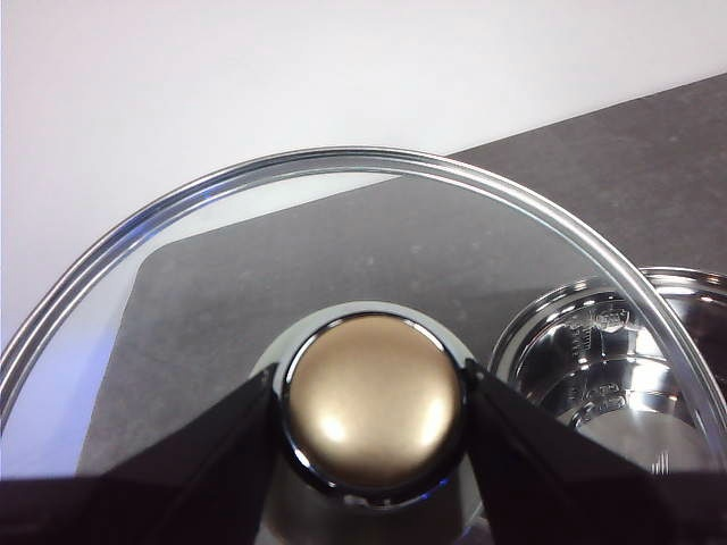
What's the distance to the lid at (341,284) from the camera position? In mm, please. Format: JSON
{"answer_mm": 705}
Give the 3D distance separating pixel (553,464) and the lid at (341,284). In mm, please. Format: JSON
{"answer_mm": 628}
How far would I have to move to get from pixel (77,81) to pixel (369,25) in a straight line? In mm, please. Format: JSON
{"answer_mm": 399}
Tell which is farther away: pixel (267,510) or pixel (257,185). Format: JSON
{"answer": "pixel (257,185)"}
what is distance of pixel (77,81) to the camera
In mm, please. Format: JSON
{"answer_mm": 695}
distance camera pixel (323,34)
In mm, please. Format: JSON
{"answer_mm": 697}
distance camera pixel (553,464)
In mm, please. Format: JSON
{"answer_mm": 81}
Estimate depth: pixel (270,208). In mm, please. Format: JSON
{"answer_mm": 870}
